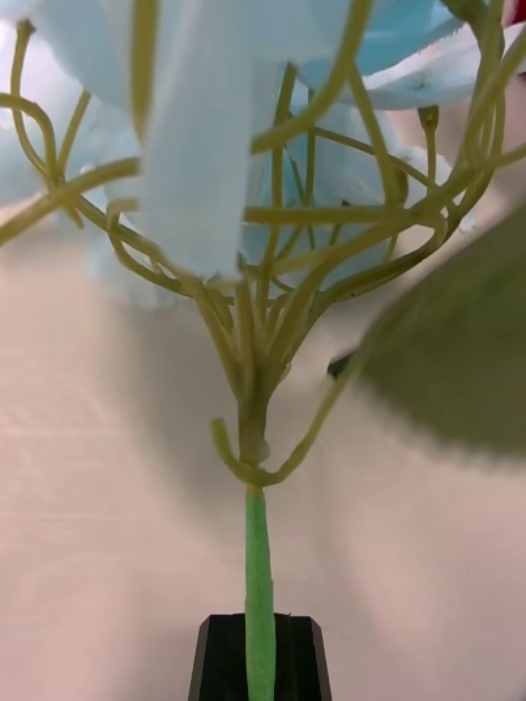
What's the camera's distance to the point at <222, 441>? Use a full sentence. From where the picture was taken, the point at <222, 441> is about 131 mm away.
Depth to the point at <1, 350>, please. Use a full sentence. Seen from the camera, the point at <1, 350> lies at a depth of 131 mm.
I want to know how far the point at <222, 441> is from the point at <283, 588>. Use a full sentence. The estimated distance from the point at <283, 588> to the point at <222, 441> is 39 mm.
